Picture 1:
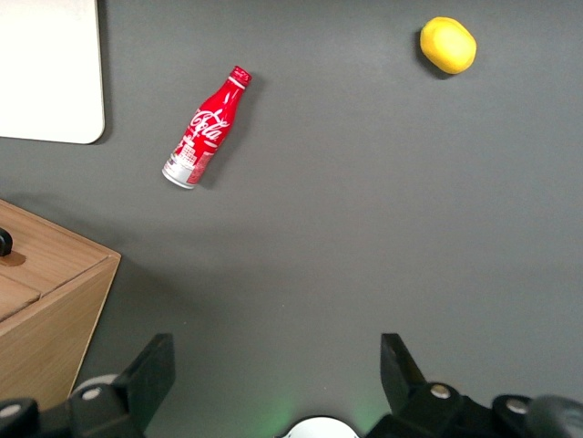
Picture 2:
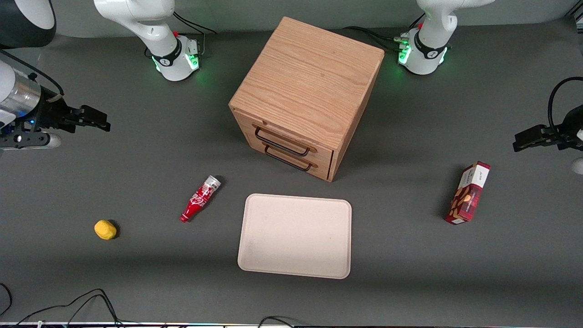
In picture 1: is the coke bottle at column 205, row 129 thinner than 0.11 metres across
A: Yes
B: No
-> A: Yes
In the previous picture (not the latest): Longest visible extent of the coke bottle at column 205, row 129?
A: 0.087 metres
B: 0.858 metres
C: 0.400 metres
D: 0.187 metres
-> D: 0.187 metres
